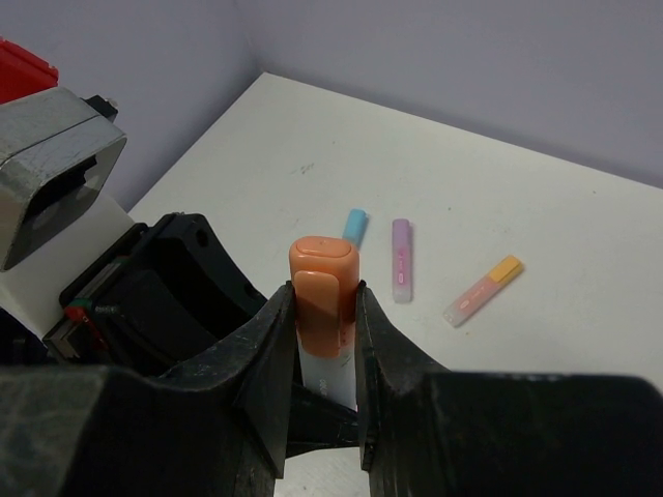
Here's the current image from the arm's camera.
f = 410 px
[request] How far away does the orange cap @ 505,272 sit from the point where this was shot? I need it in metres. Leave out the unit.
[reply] 0.50
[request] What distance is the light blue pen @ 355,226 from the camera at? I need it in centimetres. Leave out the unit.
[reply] 58
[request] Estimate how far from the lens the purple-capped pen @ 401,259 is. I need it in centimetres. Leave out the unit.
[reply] 54
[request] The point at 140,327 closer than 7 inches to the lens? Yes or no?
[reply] yes
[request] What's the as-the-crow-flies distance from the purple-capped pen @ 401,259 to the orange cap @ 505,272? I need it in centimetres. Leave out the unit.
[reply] 13
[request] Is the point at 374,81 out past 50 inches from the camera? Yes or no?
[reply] no
